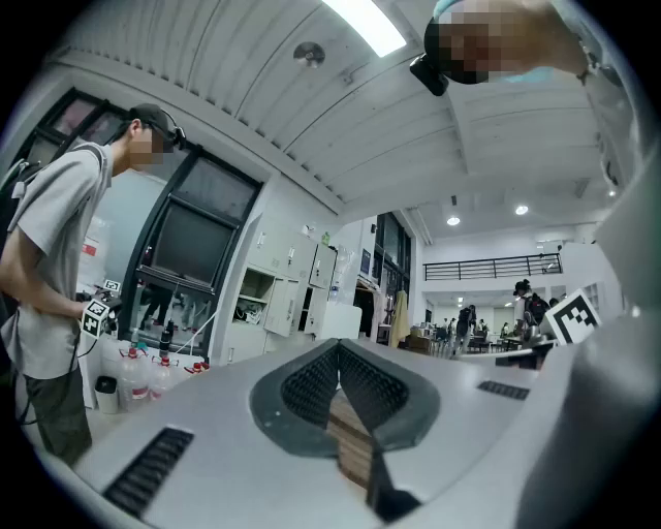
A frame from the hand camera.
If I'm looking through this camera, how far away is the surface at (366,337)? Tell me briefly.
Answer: Depth: 8.0 ft.
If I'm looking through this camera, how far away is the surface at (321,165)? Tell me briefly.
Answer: Depth: 6.1 ft.
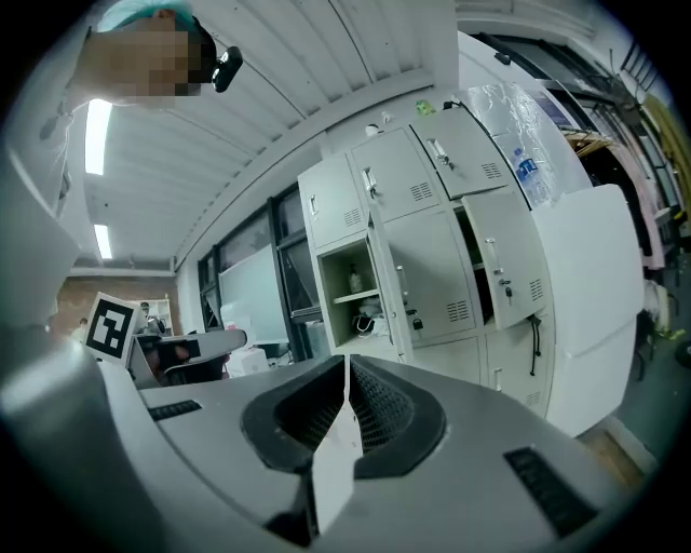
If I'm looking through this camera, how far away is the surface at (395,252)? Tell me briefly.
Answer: Depth: 1.9 ft.
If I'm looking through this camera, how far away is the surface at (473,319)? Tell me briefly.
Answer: Depth: 1.5 ft.
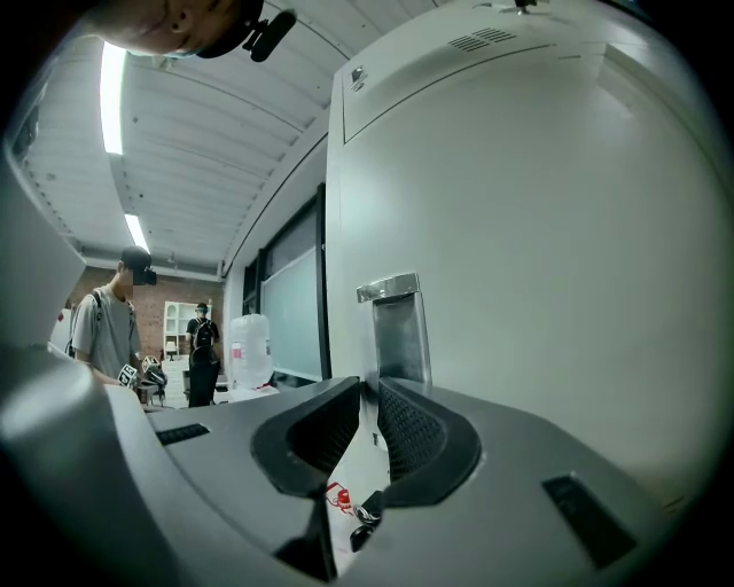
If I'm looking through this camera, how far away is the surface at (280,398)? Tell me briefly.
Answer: Depth: 0.2 ft.
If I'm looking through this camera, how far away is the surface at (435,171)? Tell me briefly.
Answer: Depth: 0.3 ft.
